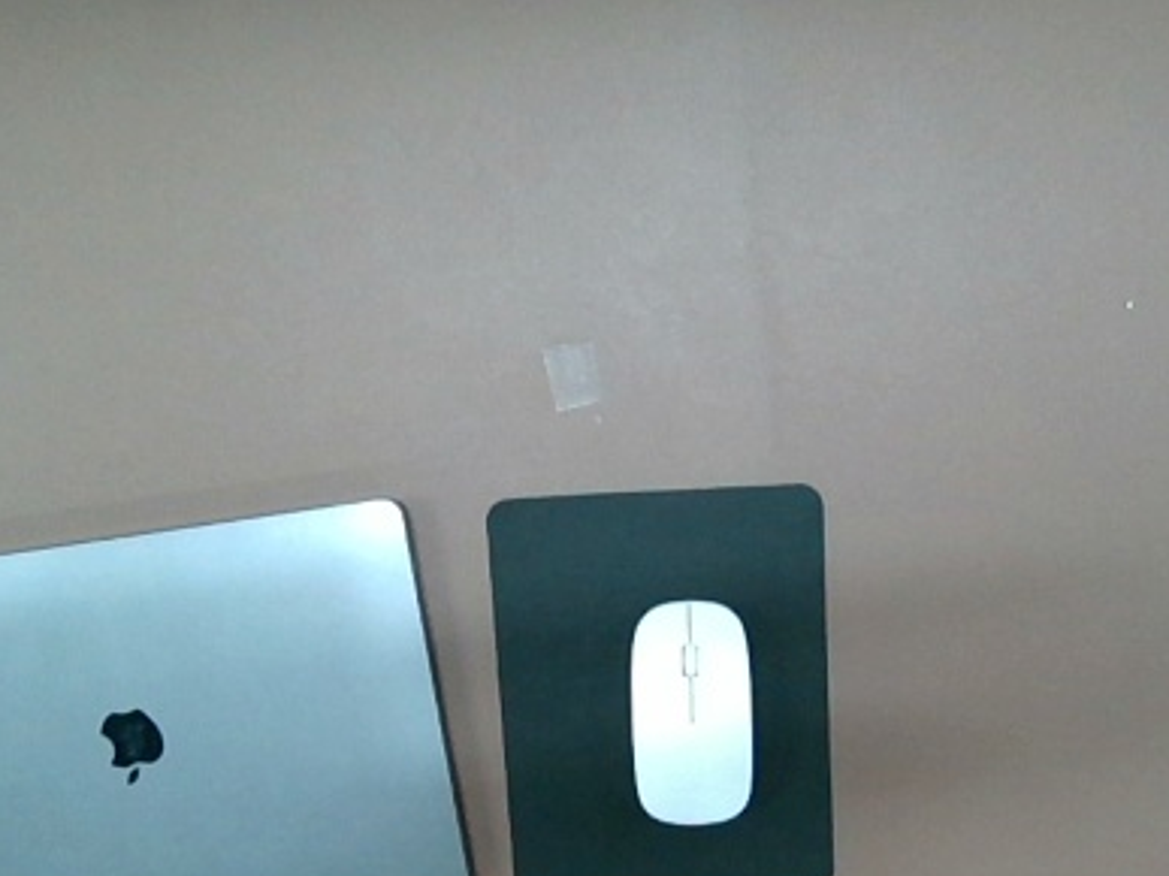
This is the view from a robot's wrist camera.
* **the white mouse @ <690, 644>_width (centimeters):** 6
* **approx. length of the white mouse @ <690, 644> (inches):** 4
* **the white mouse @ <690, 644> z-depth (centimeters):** 57
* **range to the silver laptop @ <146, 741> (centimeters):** 58
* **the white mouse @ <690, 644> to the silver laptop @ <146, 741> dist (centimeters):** 28
